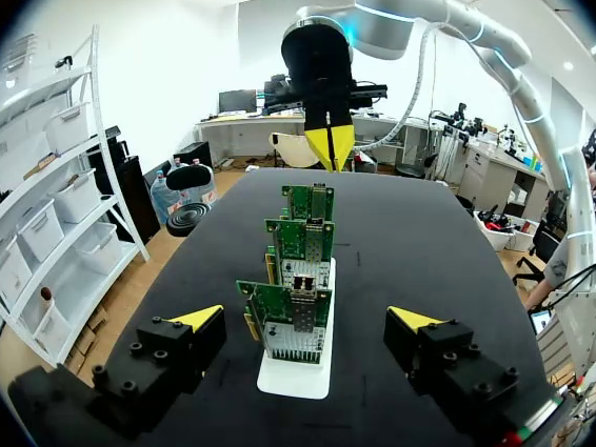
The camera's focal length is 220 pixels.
Work out how far the surface at (x=162, y=187) is from the camera's viewpoint. Give it in centimetres.
Answer:
166.4
How far off is the surface at (x=286, y=399) from whoever took this picture (centimetres)?
Answer:
18.7
Need to know if the surface at (x=483, y=225) is further from the camera than the surface at (x=263, y=49).
Answer:
nope
From the surface at (x=324, y=84), how far is the surface at (x=162, y=187) (centimetres)?
Answer:
190.4
What's the camera's distance to the surface at (x=324, y=84) (centimetres)?
Answer:
20.5
How far back from the lens is the surface at (x=123, y=292) (centimetres)?
Answer:
113.9
Distance of the surface at (x=296, y=251) from the lens (centimetres)?
Answer:
21.9
Estimate the true distance between the surface at (x=483, y=225) and the surface at (x=296, y=251). Give it in centimetres.
Answer:
189.9
